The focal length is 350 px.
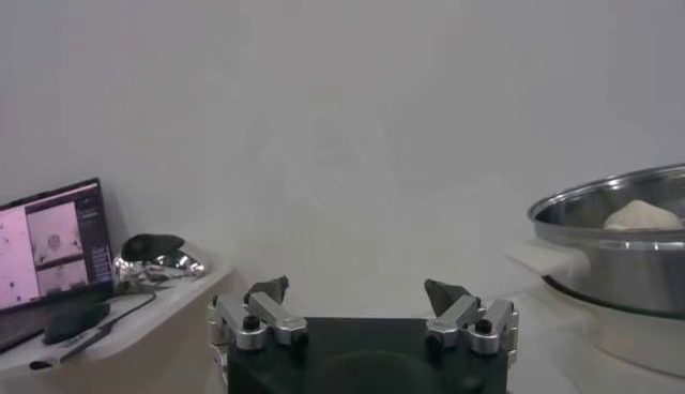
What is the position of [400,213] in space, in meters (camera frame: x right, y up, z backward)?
(0.118, -0.022, -0.719)

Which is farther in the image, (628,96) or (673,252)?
(628,96)

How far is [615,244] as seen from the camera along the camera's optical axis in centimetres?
29.4

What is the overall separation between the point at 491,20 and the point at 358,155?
0.361 meters

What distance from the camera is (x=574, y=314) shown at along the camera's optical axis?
34.1 centimetres

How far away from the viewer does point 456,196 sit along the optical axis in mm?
702

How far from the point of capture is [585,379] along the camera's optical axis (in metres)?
0.361

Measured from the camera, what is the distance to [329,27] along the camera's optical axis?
0.710 metres

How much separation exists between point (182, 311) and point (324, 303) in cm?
33.0

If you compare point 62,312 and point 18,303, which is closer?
point 62,312

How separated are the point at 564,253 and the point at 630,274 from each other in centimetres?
5.3

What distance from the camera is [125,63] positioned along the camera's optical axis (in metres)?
0.768

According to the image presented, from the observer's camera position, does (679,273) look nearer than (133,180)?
Yes

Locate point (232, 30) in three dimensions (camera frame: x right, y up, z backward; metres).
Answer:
(-0.230, 0.360, -0.735)

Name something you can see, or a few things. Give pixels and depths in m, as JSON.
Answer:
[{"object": "laptop screen", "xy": [54, 241], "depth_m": 0.783}]

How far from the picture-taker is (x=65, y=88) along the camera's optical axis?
0.788 metres

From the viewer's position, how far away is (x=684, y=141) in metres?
0.631

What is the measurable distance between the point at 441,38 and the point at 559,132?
0.287m
